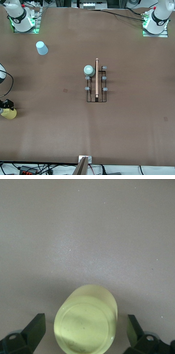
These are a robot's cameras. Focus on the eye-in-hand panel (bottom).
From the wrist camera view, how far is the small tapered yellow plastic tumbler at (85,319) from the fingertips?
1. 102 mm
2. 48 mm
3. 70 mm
2. 48 mm
